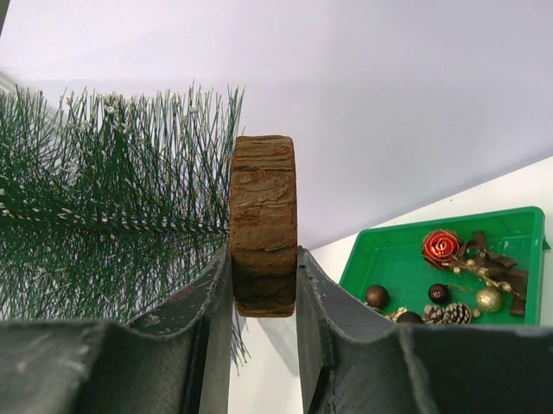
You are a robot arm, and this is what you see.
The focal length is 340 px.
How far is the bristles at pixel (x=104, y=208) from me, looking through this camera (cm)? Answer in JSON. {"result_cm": 17.1}
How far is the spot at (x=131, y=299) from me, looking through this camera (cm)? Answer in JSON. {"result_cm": 17.6}
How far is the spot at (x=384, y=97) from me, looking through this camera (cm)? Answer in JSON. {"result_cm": 65.8}
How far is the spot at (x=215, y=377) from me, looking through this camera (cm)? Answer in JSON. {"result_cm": 7.7}
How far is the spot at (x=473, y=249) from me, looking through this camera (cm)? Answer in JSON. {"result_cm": 58.4}
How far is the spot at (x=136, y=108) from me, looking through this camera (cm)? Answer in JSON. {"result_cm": 16.4}
